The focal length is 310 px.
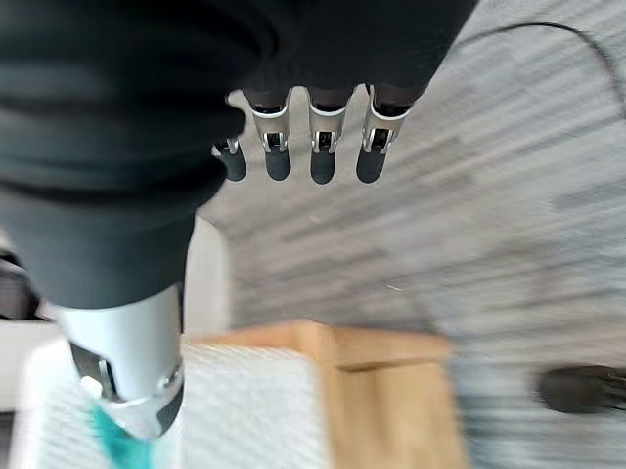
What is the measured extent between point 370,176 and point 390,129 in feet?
0.13

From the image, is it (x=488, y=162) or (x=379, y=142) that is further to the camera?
(x=488, y=162)

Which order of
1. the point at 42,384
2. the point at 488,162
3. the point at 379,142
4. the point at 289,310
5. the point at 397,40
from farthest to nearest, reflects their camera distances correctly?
the point at 289,310, the point at 488,162, the point at 42,384, the point at 379,142, the point at 397,40

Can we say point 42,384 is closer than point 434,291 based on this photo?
Yes

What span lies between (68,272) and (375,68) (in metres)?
0.07

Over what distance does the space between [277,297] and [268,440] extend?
21.93 inches

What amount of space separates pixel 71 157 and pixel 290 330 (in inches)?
8.59

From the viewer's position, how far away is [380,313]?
1.912ft

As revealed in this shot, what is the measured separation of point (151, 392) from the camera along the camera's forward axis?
6.2 cm

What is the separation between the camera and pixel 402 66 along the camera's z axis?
0.07m

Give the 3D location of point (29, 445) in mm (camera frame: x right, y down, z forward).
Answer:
(-221, 163, 252)

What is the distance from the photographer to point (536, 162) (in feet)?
1.60

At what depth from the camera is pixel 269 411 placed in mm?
196

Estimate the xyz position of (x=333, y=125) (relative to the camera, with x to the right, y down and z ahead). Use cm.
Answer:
(1.6, -5.7, 14.4)

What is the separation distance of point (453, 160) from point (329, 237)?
282 mm

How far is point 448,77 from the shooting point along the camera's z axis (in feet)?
1.97

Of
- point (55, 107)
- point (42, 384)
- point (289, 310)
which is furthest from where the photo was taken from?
point (289, 310)

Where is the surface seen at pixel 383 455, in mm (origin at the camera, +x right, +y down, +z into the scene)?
(77, 185, 276)

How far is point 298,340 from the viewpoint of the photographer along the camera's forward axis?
0.24 meters

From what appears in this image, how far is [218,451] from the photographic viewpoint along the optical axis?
165 mm

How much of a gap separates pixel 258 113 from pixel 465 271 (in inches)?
19.43

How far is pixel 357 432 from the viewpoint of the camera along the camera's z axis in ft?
0.83

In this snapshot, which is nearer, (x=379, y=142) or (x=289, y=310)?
(x=379, y=142)
